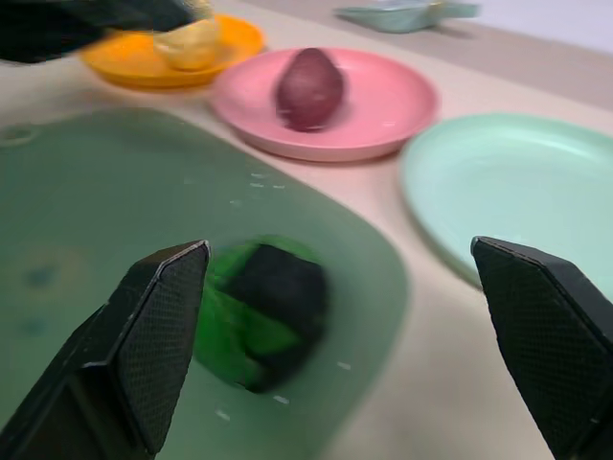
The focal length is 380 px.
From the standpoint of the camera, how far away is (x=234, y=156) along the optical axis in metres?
0.29

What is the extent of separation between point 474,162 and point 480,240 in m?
0.21

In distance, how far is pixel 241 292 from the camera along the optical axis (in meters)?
0.14

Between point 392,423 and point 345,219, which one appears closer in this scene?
point 392,423

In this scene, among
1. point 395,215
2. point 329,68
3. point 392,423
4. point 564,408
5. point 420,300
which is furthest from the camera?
point 329,68

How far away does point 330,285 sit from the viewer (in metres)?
0.20

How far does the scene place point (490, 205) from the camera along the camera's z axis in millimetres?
248

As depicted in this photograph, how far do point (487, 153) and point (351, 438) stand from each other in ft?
0.77

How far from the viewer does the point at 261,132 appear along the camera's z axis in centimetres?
31.3

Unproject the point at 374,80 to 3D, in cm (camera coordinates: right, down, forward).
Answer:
(7.2, -14.8, 37.1)

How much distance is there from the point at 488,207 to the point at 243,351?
0.622ft

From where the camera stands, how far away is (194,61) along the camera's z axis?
37.9 centimetres

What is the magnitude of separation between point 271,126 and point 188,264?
254 millimetres

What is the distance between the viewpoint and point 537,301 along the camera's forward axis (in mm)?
72

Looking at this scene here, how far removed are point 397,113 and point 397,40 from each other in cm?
23.0

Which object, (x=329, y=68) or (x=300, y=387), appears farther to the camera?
(x=329, y=68)

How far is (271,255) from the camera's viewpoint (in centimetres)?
15.1

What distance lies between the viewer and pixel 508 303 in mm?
83

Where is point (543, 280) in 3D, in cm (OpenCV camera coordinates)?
(4.6, 1.0, 7.1)

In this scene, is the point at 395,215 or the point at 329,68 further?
the point at 329,68

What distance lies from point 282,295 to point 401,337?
73 millimetres

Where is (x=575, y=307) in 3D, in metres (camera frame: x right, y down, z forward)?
(0.047, 0.013, 0.064)

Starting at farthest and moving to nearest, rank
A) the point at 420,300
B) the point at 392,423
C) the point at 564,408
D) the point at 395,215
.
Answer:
the point at 395,215, the point at 420,300, the point at 392,423, the point at 564,408
